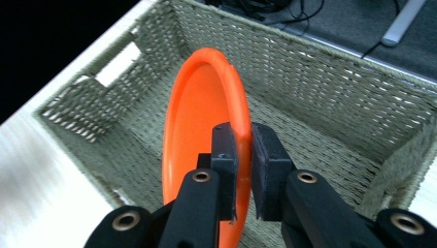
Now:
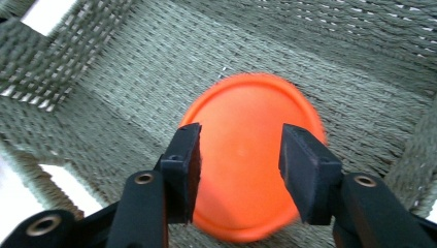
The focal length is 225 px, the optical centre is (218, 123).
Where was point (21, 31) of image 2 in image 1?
[92, 84]
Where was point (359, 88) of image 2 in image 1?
[334, 151]
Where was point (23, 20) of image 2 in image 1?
[96, 77]
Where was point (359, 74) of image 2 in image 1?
[334, 142]
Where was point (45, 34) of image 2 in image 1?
[106, 86]
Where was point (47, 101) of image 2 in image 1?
[93, 134]
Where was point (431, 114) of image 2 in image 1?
[379, 176]
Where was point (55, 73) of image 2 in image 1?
[104, 114]
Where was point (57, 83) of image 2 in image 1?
[103, 120]
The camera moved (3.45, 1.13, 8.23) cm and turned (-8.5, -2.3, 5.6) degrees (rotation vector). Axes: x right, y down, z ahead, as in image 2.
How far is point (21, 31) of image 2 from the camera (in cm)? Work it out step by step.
Match in image 1: (92, 84)
Lens distortion: small
With the camera's turn undone = (92, 84) rotated by (8.5, 2.3, -5.6) degrees = (95, 62)
Shift in x = 95 − 21 = 74 px
Pixels from centre = 95 − 218 = -123 px
Depth = (focal length × move right − pixels from centre × move ahead) ÷ shift = (225 × 3.45 − (-123) × 8.23) ÷ 74 = (776.25 − (-1012.29)) ÷ 74 = 1788.54 ÷ 74 = 24.2 cm
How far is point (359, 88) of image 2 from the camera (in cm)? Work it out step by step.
Match in image 1: (334, 151)
Lens distortion: small
With the camera's turn undone = (334, 151) rotated by (8.5, 2.3, -5.6) degrees = (346, 106)
Shift in y = 106 − 88 = 18 px
Pixels from centre = 106 − 123 = -17 px
Depth = (focal length × move down − pixels from centre × move ahead) ÷ shift = (225 × 1.13 − (-17) × 8.23) ÷ 18 = (254.25 − (-139.91)) ÷ 18 = 394.16 ÷ 18 = 21.9 cm
